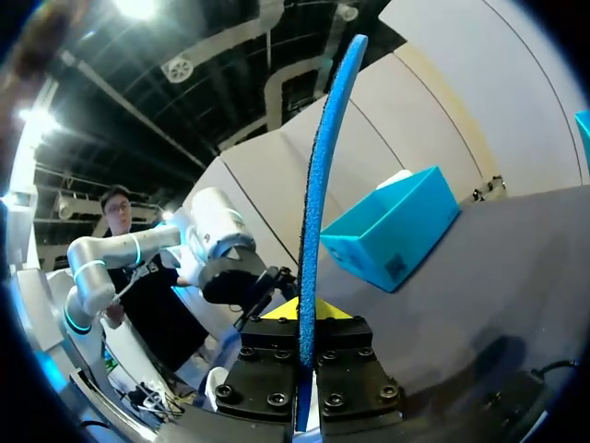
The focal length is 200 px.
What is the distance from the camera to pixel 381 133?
172.9 cm

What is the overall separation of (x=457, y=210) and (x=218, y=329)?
2193 millimetres

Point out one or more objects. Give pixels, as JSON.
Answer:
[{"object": "insole", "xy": [318, 185]}]

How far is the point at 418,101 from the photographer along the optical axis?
1.464 metres

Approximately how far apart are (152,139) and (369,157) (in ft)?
16.508

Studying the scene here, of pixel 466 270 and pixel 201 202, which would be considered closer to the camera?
pixel 466 270

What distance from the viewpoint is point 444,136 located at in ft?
4.899

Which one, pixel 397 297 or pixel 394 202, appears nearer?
pixel 397 297

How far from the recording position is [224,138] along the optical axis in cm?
514.6

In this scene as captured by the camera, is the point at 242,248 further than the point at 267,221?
No

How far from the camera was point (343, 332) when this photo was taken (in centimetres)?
7.2

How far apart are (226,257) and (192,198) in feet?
6.368

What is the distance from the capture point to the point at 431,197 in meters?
0.382

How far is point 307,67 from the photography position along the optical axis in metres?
3.869

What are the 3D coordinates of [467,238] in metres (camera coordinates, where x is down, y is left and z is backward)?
(0.024, -0.334, -0.304)

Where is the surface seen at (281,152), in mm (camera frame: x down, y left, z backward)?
(-744, 262, -1838)

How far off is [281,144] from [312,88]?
432.6cm

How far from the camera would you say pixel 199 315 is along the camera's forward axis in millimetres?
1679
